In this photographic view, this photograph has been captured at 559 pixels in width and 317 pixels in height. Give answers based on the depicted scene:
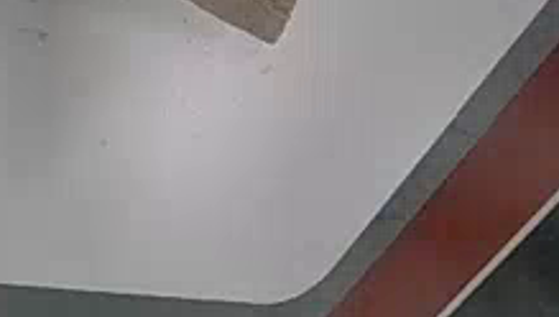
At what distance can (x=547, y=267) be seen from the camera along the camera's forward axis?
3.301 m

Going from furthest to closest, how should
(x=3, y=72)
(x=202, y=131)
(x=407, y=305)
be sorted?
(x=407, y=305) > (x=202, y=131) > (x=3, y=72)

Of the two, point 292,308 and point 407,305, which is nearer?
point 292,308

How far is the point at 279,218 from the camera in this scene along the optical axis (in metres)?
0.352

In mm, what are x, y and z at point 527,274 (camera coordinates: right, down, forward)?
(1296, 614, 3215)

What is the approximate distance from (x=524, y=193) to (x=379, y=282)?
2.440 feet

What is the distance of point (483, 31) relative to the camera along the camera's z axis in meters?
0.341

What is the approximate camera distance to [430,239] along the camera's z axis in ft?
7.774

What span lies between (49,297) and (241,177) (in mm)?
1318

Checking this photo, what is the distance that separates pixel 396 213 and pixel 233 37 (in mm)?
1920

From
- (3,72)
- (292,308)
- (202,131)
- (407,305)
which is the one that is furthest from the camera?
(407,305)

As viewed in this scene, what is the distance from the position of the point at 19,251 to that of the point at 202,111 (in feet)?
0.383

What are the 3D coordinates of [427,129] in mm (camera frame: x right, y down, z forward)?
(92, -19, 370)

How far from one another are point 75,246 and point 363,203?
0.194 metres

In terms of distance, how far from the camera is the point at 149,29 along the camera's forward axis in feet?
0.750

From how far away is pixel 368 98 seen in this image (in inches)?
12.86

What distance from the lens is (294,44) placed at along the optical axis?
27.4 cm

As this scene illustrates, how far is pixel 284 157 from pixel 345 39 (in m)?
0.074

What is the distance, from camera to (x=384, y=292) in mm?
2472

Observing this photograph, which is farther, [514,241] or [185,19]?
[514,241]

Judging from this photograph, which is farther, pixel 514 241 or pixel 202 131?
pixel 514 241

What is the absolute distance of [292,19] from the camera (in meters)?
0.264

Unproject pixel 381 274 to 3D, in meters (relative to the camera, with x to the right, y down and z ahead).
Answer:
(0.399, 0.466, 2.351)
